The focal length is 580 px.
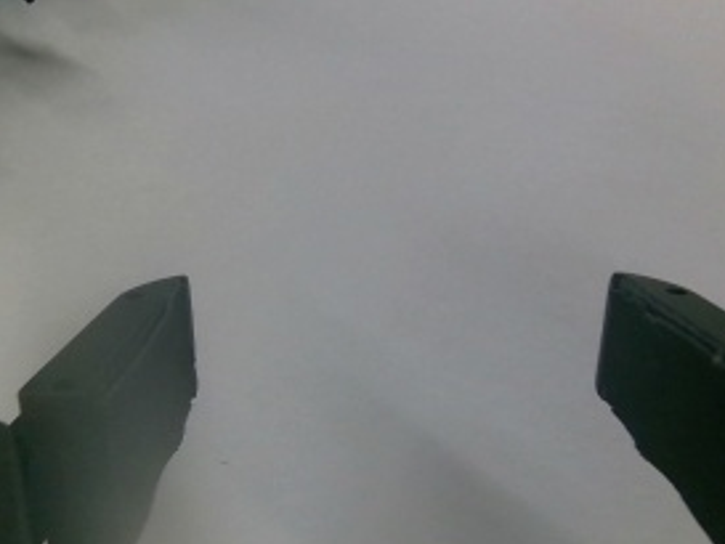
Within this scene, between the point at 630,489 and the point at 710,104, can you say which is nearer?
the point at 630,489

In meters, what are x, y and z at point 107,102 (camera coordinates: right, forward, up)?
(-0.118, 0.263, 0.079)

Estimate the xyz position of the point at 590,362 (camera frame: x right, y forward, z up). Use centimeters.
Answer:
(6.4, 16.3, -2.5)

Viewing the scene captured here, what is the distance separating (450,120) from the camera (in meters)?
0.238

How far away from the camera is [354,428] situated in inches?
6.09

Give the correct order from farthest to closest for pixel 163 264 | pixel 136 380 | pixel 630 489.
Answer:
pixel 163 264 > pixel 630 489 > pixel 136 380

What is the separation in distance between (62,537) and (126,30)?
0.995 ft

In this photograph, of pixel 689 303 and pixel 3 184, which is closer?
pixel 689 303

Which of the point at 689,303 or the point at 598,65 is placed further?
the point at 598,65

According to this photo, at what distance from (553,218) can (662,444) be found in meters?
0.126

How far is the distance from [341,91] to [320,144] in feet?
0.122

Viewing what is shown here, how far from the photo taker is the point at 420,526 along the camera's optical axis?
0.452ft

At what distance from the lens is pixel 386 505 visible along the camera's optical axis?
0.464 feet

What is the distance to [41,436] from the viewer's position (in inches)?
2.49

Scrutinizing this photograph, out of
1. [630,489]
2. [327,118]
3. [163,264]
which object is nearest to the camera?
[630,489]

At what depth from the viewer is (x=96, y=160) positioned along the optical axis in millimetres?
236

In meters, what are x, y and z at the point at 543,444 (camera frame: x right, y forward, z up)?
(0.046, 0.149, -0.044)

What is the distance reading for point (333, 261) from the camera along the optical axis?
0.633ft

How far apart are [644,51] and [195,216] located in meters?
0.210

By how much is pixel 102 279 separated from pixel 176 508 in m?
0.087

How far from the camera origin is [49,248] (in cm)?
20.5

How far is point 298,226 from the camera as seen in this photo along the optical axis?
204 mm

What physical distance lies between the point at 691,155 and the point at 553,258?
0.251ft
